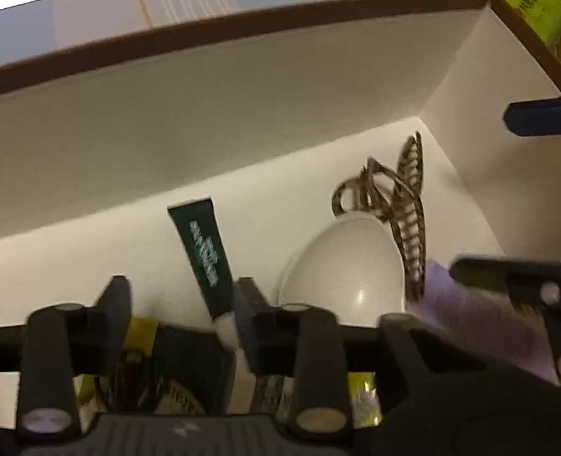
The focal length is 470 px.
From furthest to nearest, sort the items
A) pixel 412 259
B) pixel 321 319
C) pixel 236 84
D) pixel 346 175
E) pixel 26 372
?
pixel 346 175, pixel 412 259, pixel 236 84, pixel 321 319, pixel 26 372

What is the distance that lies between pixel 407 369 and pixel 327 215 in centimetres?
19.9

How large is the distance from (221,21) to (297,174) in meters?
0.129

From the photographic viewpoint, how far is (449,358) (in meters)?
0.089

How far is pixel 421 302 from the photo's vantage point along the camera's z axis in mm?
260

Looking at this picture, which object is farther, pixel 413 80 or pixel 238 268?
pixel 413 80

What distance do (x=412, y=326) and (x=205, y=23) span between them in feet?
0.427

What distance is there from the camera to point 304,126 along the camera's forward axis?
10.32 inches

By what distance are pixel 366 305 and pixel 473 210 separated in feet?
0.394

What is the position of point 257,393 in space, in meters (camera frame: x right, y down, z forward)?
(-0.008, 0.071, 0.194)

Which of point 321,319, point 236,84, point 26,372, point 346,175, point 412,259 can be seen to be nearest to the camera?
point 26,372

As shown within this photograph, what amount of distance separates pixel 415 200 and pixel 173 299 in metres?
0.150

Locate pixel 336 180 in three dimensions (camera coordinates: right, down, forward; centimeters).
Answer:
(3.5, -2.8, 28.8)

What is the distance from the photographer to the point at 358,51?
0.723ft

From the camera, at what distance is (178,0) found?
0.340m

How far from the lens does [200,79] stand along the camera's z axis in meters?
0.183

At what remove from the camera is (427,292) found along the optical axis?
264mm

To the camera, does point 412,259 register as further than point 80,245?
Yes

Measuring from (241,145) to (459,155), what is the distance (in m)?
0.162

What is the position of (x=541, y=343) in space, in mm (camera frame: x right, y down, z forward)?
(158, 71, 243)

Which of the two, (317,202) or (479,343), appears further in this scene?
(317,202)

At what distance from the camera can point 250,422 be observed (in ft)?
0.212

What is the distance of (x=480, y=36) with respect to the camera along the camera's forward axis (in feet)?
0.830
